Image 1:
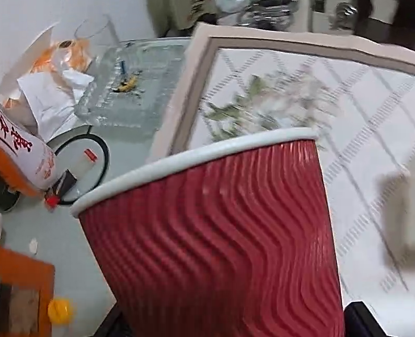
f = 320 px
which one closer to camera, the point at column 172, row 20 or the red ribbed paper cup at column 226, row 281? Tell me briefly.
The red ribbed paper cup at column 226, row 281 is nearer the lens.
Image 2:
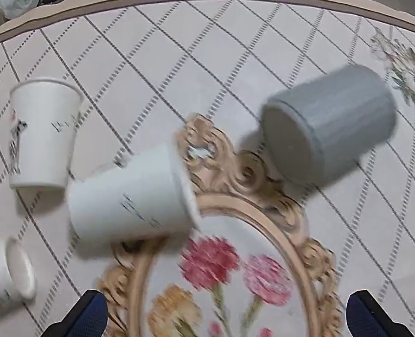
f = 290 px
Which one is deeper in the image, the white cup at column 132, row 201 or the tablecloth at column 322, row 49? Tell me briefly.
the tablecloth
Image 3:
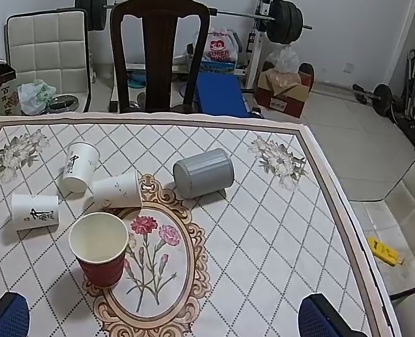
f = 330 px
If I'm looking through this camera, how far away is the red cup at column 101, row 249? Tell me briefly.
About 17.4 in.
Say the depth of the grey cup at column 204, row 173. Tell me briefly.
About 24.9 in from the camera.
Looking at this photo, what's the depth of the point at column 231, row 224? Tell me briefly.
It's about 25.1 in away.
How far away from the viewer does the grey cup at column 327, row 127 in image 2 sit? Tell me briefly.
That's 7.6 in.
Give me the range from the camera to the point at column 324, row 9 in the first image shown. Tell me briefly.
I'd say 59.1 in.
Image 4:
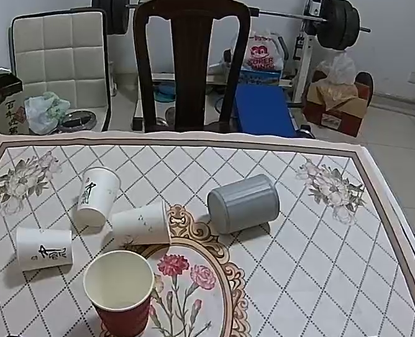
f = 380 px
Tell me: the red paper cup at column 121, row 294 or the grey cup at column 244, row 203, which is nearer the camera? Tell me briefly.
That's the red paper cup.
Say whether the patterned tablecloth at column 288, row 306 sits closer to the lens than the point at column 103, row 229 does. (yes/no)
yes
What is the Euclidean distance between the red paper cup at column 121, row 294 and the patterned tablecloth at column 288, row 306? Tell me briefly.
About 10.4 in apart.
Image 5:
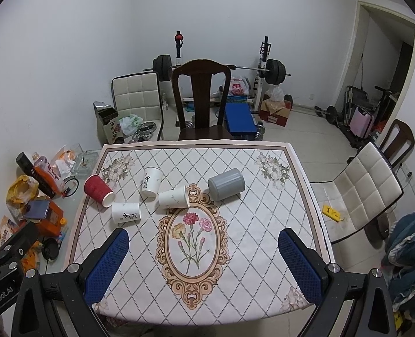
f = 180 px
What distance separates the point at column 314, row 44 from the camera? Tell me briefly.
Somewhere near 68.4 in.
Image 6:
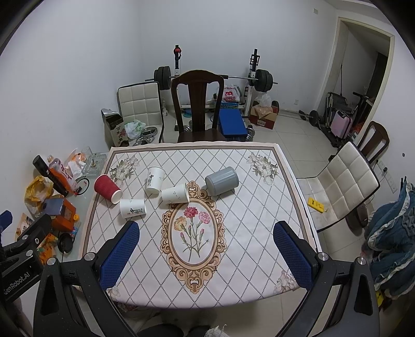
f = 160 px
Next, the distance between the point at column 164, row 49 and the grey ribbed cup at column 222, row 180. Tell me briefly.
It comes to 82.3 in.
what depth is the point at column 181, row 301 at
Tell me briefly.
It's 14.3 in away.
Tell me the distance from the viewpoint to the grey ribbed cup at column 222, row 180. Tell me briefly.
It's roughly 22.1 in from the lens.
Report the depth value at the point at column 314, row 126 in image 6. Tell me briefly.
Approximately 95.1 in.
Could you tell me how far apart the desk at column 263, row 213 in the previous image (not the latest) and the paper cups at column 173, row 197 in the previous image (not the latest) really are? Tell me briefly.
Somewhere around 11.8 in.
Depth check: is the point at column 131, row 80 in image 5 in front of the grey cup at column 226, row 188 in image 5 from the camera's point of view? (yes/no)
no
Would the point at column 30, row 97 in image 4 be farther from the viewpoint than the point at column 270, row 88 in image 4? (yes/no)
no
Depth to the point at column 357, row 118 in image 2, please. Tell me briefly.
Roughly 7.8 in from the viewpoint.
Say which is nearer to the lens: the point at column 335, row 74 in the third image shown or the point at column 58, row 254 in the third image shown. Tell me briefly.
The nearer one is the point at column 58, row 254 in the third image shown.
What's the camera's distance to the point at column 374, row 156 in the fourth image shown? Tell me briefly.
Depth: 88.1 in.
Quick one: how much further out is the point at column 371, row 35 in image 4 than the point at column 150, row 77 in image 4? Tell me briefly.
Something like 43.3 in.
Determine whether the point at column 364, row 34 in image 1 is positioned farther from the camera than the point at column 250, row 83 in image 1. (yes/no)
yes
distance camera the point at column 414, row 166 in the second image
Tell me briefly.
About 10.9 in.
